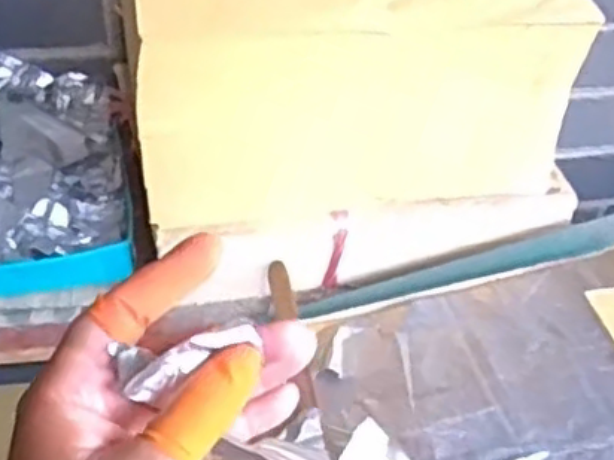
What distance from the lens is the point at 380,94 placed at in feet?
1.652

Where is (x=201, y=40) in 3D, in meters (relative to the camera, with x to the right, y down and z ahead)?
(-0.053, -0.093, 0.460)

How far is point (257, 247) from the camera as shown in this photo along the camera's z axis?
54.3 cm

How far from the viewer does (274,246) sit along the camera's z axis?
547 mm

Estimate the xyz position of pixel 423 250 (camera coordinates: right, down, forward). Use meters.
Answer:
(0.073, 0.015, 0.577)

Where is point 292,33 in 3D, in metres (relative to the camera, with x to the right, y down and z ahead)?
(-0.008, -0.098, 0.468)

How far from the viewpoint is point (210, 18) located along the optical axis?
1.536 ft

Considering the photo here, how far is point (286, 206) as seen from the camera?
534 mm

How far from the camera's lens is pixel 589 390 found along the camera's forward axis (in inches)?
17.81

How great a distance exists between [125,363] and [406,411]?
0.677ft

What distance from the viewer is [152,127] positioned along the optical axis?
19.11 inches

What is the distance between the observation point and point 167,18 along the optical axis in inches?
18.28

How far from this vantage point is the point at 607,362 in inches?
18.18
